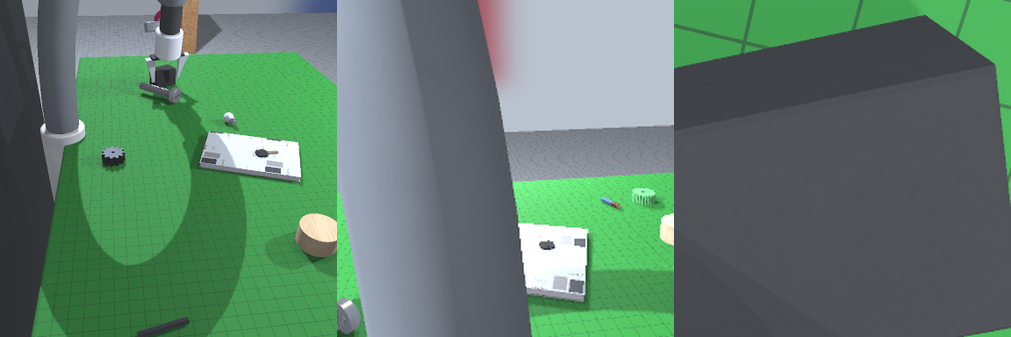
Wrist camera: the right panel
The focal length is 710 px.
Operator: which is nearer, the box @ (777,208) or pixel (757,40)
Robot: box @ (777,208)
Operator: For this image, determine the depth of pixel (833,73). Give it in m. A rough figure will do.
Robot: 0.10
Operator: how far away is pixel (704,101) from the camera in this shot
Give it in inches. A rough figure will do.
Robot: 4
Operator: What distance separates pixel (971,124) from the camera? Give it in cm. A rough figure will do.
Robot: 9
